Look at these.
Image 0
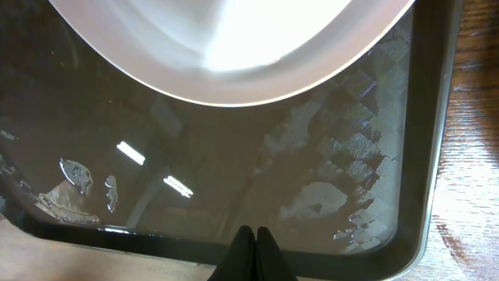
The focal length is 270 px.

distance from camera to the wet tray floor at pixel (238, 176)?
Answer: The wet tray floor at pixel (238, 176) sits about 19.4 cm away.
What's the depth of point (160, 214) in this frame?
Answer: Roughly 24.2 cm from the viewpoint.
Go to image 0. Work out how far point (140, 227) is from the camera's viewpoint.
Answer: Roughly 26.1 cm.
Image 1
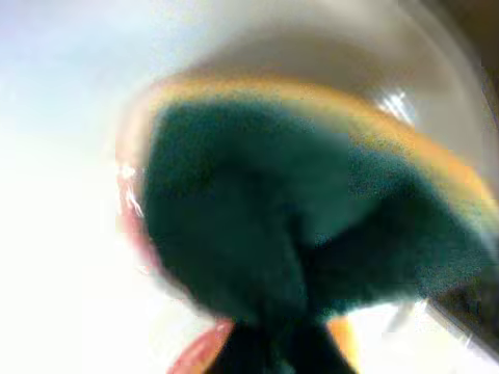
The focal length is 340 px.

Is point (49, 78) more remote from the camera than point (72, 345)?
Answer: no
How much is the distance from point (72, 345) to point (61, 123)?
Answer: Estimated: 5.8 cm.
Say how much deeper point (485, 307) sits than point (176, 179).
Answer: 2.5 cm farther.
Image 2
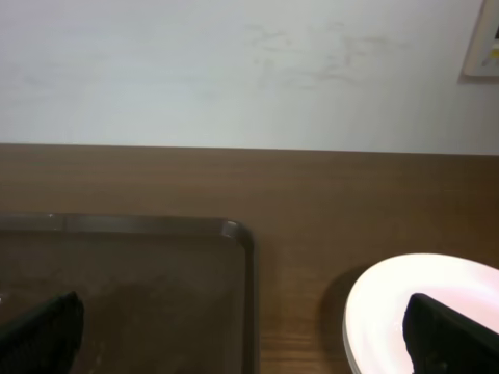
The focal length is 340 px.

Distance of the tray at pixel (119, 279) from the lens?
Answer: I'd say 33.3 cm.
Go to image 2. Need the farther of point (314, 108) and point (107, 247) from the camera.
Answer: Point (314, 108), I'd say.
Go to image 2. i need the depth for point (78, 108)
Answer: I'd estimate 60.0 cm.
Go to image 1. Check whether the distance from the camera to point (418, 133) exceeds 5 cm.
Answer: yes
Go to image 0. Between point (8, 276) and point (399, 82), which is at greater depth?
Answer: Point (8, 276), I'd say.
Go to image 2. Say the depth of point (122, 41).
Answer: Depth: 54.6 cm.
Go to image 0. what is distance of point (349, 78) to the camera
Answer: Roughly 14.0 cm.
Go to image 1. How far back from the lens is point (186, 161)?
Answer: Somewhere near 8.6 cm.
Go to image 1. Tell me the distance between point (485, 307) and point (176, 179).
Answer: 11.4 cm
